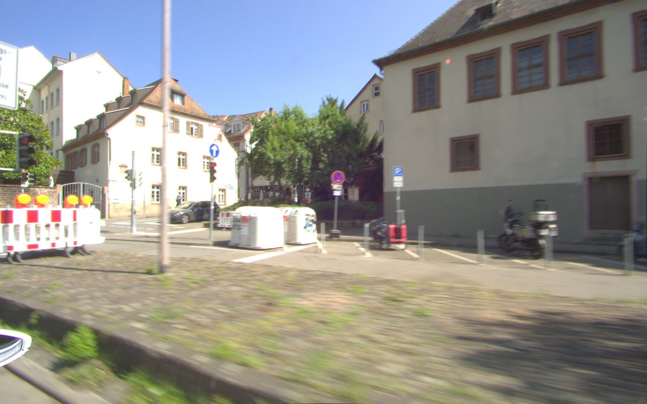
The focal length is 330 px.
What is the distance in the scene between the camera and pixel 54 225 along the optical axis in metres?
7.52

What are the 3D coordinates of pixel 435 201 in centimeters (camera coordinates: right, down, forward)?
(589, -36, 1744)

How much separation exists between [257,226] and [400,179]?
6.93 meters

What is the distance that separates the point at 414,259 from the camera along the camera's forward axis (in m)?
10.5

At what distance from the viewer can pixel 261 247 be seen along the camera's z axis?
39.2ft

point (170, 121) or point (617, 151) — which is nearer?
point (170, 121)

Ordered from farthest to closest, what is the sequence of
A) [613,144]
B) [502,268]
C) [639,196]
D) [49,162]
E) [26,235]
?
1. [49,162]
2. [26,235]
3. [613,144]
4. [639,196]
5. [502,268]

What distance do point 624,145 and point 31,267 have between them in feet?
66.1

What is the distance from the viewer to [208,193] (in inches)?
1314

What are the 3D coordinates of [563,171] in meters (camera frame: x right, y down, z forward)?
(10.40, -1.55, 14.34)

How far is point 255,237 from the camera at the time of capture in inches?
473

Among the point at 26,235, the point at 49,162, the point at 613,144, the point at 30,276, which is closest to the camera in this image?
the point at 30,276

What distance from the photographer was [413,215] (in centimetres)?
1808

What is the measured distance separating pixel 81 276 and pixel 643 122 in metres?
18.6

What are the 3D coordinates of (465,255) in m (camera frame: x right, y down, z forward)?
(5.03, 1.61, 11.74)

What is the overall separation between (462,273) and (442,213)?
30.7ft

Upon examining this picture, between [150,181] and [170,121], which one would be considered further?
[150,181]

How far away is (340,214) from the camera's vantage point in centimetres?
1960

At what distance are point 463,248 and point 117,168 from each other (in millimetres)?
26430

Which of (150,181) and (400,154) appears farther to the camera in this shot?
(150,181)

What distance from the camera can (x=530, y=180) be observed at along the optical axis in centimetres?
1503

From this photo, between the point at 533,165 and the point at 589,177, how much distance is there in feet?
6.80

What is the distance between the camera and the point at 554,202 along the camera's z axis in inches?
571
